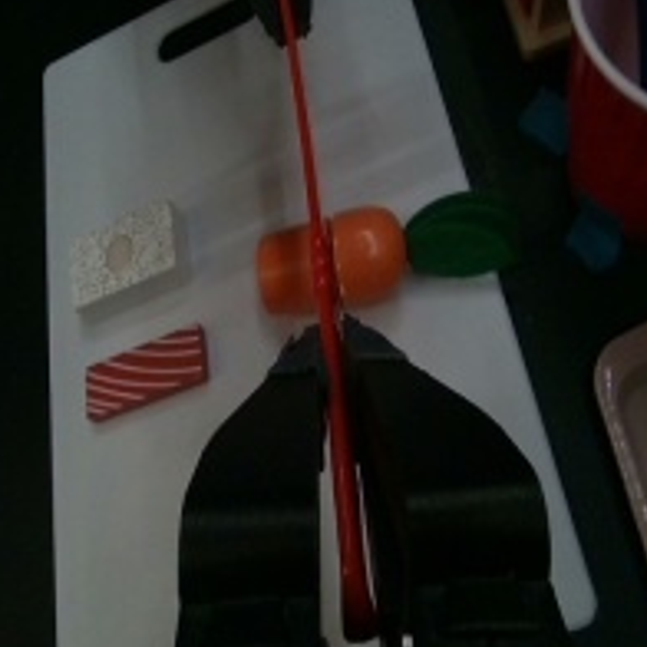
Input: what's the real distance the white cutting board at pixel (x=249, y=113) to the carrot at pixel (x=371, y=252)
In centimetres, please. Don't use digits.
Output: Thirteen centimetres
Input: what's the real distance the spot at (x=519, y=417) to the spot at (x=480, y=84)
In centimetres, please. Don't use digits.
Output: Fifteen centimetres
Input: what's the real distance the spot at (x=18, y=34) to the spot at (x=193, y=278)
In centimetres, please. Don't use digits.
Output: Twenty-five centimetres
